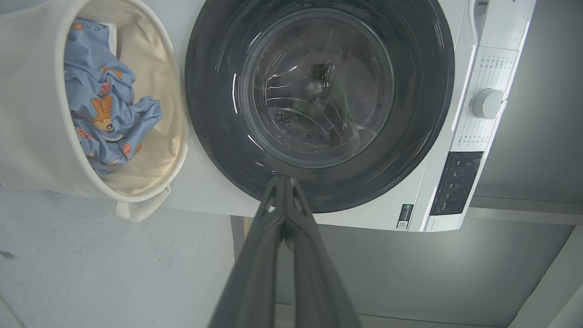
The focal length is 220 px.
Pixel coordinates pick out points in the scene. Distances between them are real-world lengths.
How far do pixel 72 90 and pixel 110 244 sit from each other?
18.54 inches

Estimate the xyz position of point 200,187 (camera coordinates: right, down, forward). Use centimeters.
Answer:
(-23.3, 2.8, 55.6)

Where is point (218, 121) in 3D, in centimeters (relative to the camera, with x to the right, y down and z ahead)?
(-15.8, -11.8, 47.0)

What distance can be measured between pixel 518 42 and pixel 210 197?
0.711 m

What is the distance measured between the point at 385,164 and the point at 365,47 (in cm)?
23.4

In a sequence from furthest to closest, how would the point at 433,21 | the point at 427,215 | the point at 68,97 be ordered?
1. the point at 427,215
2. the point at 433,21
3. the point at 68,97

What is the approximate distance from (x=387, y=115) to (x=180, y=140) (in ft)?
1.464

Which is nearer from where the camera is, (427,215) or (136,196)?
(136,196)

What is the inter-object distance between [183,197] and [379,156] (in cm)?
48.9

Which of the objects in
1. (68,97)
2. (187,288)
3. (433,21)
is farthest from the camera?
(187,288)

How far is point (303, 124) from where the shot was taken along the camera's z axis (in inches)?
19.92

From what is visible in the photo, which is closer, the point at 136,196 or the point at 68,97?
the point at 68,97

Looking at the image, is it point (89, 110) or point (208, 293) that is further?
point (208, 293)

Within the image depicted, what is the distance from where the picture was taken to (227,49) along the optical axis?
42.5 cm

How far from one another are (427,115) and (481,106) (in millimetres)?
117

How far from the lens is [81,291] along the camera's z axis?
483 millimetres

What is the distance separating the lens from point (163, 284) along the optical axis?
0.787 meters

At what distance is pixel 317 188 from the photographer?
0.505 m

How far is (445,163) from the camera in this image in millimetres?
468

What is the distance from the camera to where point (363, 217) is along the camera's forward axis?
0.550m

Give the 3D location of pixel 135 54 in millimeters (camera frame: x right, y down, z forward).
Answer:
(-302, -236, 410)

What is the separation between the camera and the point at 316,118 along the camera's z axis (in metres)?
0.498

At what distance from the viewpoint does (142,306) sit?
684 mm
